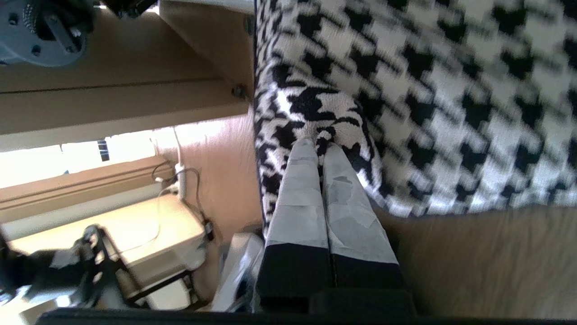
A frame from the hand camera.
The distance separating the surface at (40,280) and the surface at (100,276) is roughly 8.5 centimeters.
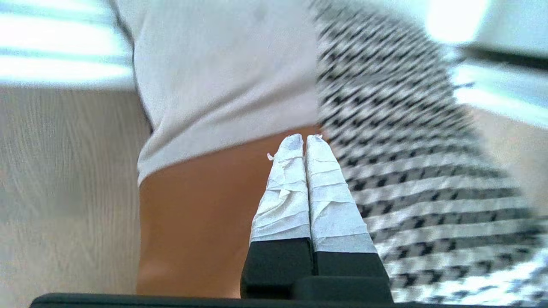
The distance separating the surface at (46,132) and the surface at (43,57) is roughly 12.6 centimeters.
